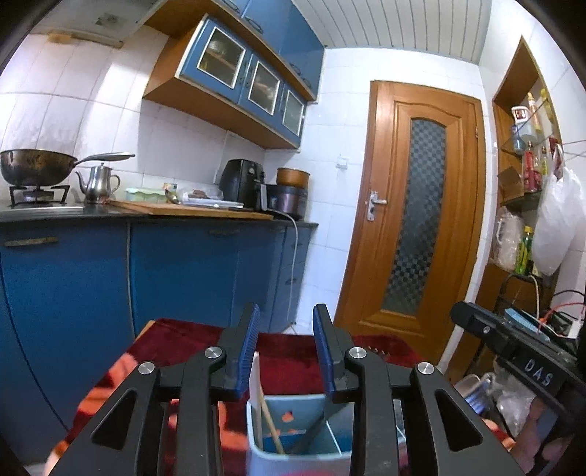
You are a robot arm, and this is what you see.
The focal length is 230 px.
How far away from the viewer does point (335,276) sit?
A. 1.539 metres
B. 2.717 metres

A

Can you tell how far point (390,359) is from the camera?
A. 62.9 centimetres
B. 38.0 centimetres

B

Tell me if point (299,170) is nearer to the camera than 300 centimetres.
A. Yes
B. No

A

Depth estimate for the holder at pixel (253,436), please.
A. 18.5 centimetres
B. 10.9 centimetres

B

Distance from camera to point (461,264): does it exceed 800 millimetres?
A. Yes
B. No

A

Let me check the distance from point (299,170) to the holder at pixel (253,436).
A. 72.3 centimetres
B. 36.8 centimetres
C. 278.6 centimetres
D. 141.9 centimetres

D

